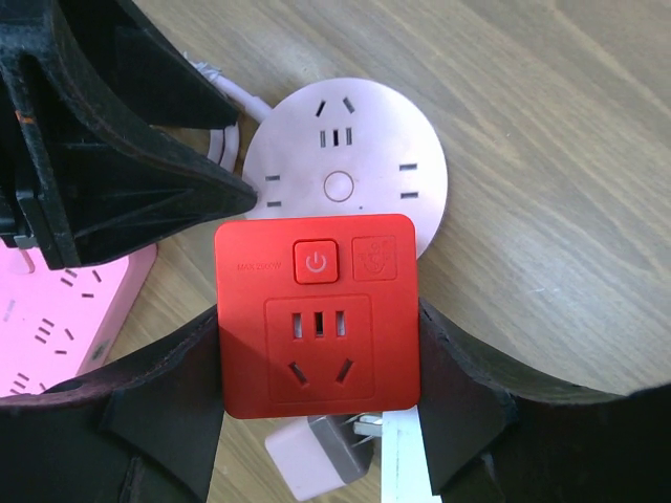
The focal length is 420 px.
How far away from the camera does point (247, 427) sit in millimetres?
250

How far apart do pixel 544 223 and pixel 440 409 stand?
0.435ft

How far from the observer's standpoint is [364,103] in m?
0.187

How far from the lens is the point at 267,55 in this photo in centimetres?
22.7

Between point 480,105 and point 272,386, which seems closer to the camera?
point 272,386

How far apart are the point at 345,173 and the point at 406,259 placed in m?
0.082

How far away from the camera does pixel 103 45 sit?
16.3cm

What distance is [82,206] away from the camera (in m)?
0.146

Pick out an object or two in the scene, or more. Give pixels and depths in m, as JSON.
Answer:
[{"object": "red cube socket adapter", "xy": [314, 304], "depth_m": 0.120}, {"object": "pink plug", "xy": [314, 461], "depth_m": 0.211}, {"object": "round pink power socket", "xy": [356, 158], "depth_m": 0.190}]

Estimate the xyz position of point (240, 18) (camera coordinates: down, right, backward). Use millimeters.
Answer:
(-132, -54, -229)

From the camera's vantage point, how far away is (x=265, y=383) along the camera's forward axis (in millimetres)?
120

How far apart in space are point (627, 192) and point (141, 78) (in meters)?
0.224

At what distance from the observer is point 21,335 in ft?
0.800

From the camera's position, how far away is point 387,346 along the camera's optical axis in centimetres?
12.1

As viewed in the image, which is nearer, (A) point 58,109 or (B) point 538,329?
(A) point 58,109

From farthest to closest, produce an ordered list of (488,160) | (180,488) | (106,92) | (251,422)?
(251,422)
(488,160)
(106,92)
(180,488)

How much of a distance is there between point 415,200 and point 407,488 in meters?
0.135

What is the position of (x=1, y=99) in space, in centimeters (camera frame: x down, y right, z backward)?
(-4.2, -9.2, -11.2)
